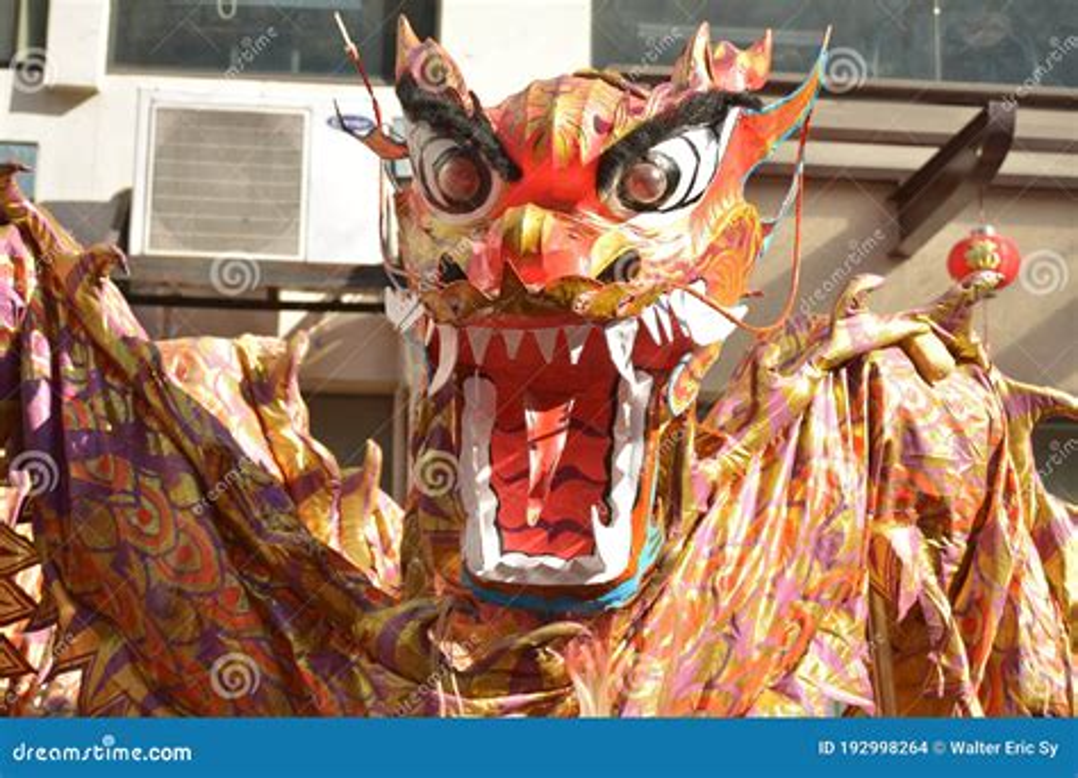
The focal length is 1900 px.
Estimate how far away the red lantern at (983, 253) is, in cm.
607.0
